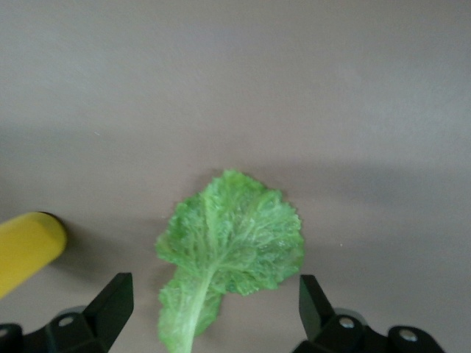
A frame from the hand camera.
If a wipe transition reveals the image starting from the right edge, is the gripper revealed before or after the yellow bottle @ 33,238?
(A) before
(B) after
(A)
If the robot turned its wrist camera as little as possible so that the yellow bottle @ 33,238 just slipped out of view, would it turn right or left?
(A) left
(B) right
(B)
